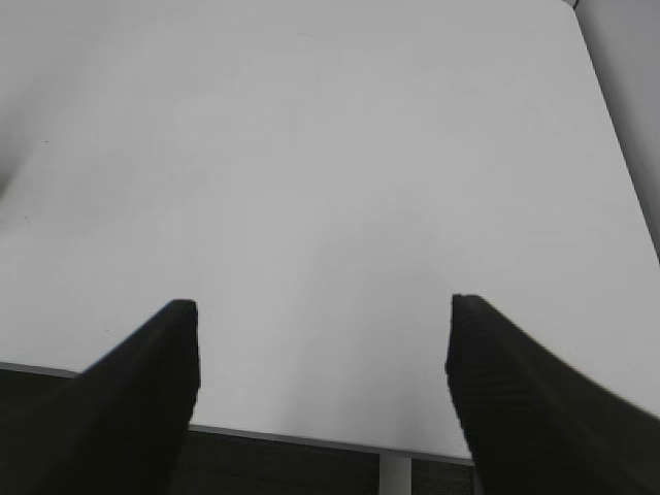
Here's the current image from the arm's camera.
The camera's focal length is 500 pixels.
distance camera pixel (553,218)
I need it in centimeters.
It's 46.1 cm away.
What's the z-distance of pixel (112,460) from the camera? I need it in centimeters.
Estimated at 7.4 cm.
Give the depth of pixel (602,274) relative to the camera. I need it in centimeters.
Roughly 42.9 cm from the viewpoint.
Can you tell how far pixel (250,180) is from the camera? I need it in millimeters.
Approximately 462 mm.
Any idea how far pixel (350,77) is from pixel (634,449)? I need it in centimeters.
Best guess: 53.2 cm.
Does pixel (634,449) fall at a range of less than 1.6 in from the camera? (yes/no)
No.
